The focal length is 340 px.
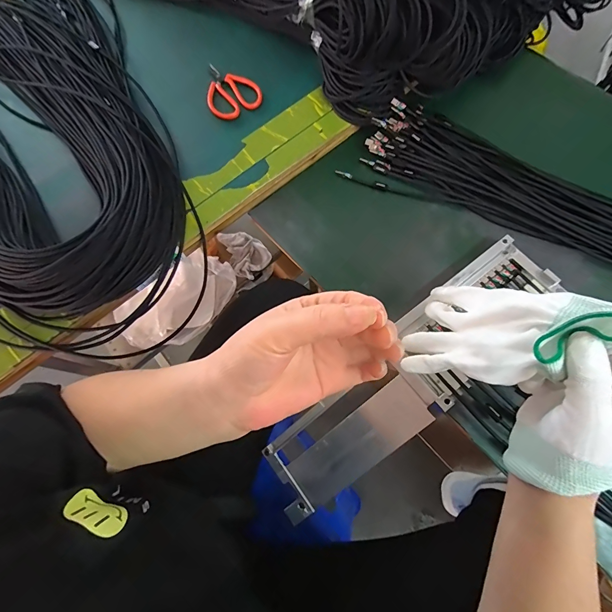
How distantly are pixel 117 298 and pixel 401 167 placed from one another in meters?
0.395

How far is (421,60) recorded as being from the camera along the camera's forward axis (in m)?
0.423

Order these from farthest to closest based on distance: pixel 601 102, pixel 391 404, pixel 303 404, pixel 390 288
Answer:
1. pixel 601 102
2. pixel 390 288
3. pixel 391 404
4. pixel 303 404

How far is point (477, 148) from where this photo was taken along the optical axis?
46.2 cm

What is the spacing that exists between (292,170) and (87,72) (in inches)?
13.51

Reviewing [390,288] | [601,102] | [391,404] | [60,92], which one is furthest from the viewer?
[601,102]

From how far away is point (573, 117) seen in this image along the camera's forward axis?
543mm

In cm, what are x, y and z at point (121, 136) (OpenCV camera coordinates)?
(-24.1, -22.0, 44.0)

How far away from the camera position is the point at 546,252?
40.5 centimetres

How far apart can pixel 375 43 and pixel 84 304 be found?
45.6 centimetres

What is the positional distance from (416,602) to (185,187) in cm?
54.9

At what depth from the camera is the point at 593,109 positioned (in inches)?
20.91

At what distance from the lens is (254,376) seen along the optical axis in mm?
199

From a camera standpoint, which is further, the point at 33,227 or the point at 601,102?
the point at 601,102

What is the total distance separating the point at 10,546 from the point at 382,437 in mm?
297

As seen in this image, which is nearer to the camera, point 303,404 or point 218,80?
point 303,404

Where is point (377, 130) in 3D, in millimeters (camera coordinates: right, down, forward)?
(98, -241, 464)

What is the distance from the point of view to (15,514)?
18.0 cm

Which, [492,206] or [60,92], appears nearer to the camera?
[492,206]

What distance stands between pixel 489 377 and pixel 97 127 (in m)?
0.540

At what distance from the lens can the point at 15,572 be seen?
0.536 ft

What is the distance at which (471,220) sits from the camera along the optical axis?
428mm

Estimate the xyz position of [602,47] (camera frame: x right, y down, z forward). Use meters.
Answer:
(1.347, -1.172, 1.532)
